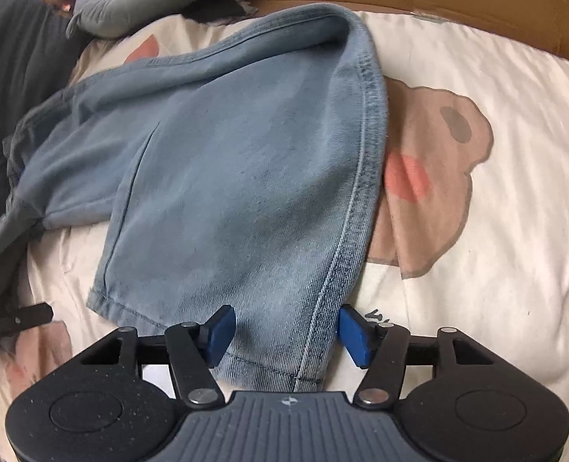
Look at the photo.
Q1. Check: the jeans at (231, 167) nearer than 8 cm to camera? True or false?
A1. false

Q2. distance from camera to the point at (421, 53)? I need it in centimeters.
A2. 21.4

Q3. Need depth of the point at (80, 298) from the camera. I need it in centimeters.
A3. 23.0

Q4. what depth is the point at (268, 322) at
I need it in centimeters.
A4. 15.2

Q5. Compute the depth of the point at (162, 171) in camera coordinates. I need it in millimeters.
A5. 225

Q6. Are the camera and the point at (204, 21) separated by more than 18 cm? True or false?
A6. true

